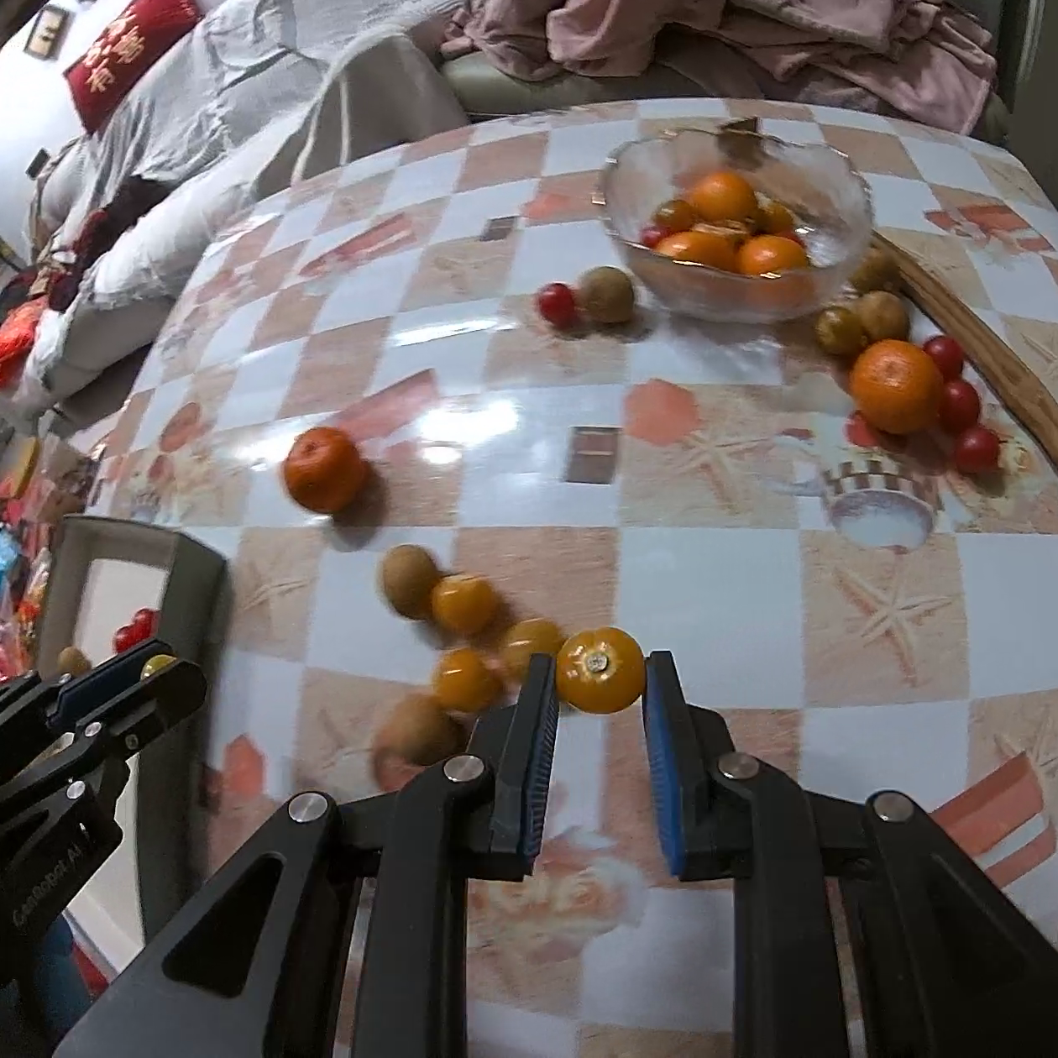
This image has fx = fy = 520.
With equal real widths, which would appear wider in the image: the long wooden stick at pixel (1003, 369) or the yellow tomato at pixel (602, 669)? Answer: The yellow tomato
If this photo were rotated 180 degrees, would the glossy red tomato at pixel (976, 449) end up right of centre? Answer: No
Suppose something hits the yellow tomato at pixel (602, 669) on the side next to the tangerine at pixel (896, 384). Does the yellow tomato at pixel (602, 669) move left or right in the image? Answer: Left
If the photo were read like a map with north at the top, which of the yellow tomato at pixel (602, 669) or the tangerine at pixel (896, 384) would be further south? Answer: The yellow tomato
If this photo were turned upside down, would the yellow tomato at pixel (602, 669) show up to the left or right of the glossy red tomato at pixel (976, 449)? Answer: Right
